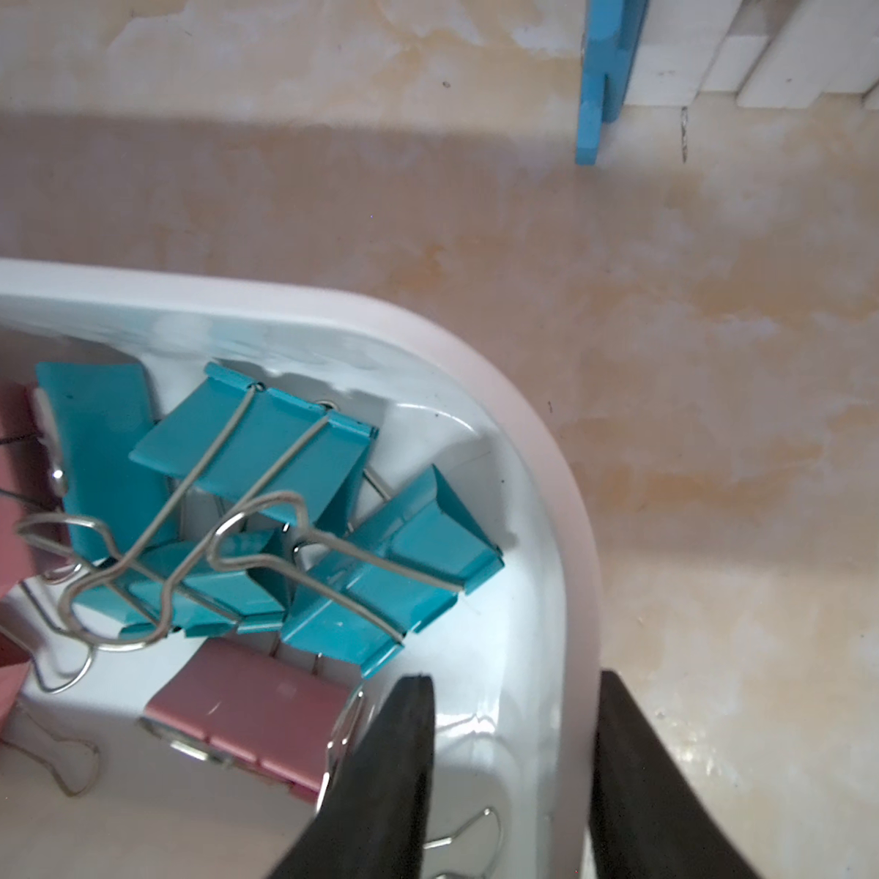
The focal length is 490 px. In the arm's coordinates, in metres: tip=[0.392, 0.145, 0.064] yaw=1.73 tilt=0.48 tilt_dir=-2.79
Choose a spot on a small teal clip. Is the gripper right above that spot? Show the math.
Small teal clip: at (420, 532)
Going straight down, the gripper lands at: (513, 628)
Error right in the picture ≈ -0.023 m
Error up in the picture ≈ 0.028 m
Picture right, in the arm's axes = (cos(yaw), sin(yaw)) = (cos(1.73), sin(1.73)) = (-0.159, 0.987)
Picture up, in the arm's axes = (-sin(yaw), cos(yaw)) = (-0.987, -0.159)
Move = error right * picture right + error up * picture up = -0.023 * (-0.159, 0.987) + 0.028 * (-0.987, -0.159) = (-0.024, -0.027) m
New position = tip + move = (0.392, 0.145) + (-0.024, -0.027) = (0.368, 0.118) m
Distance to move = sqrt((-0.024)^2 + (-0.027)^2) = 0.036 m
Lined up (within 0.02 m)? 0.036 >= 0.02, so no
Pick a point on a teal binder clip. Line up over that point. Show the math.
Teal binder clip: at (278, 416)
Going straight down, the gripper lands at: (513, 628)
Error right in the picture ≈ -0.063 m
Error up in the picture ≈ 0.056 m
Picture right, in the arm's axes = (cos(yaw), sin(yaw)) = (cos(1.73), sin(1.73)) = (-0.159, 0.987)
Picture up, in the arm's axes = (-sin(yaw), cos(yaw)) = (-0.987, -0.159)
Move = error right * picture right + error up * picture up = -0.063 * (-0.159, 0.987) + 0.056 * (-0.987, -0.159) = (-0.045, -0.071) m
New position = tip + move = (0.392, 0.145) + (-0.045, -0.071) = (0.347, 0.074) m
Distance to move = sqrt((-0.045)^2 + (-0.071)^2) = 0.084 m
Lined up already (within 0.02 m)? 0.084 >= 0.02, so no
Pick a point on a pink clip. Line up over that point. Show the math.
Pink clip: at (239, 703)
Going straight down, the gripper lands at: (513, 628)
Error right in the picture ≈ -0.077 m
Error up in the picture ≈ -0.020 m
Picture right, in the arm's axes = (cos(yaw), sin(yaw)) = (cos(1.73), sin(1.73)) = (-0.159, 0.987)
Picture up, in the arm's axes = (-sin(yaw), cos(yaw)) = (-0.987, -0.159)
Move = error right * picture right + error up * picture up = -0.077 * (-0.159, 0.987) + (-0.020) * (-0.987, -0.159) = (0.032, -0.073) m
New position = tip + move = (0.392, 0.145) + (0.032, -0.073) = (0.424, 0.072) m
Distance to move = sqrt(0.032^2 + (-0.073)^2) = 0.080 m
Lined up already (within 0.02 m)? 0.080 >= 0.02, so no
